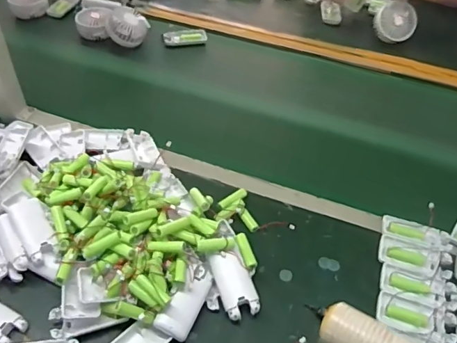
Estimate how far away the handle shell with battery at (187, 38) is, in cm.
104.2
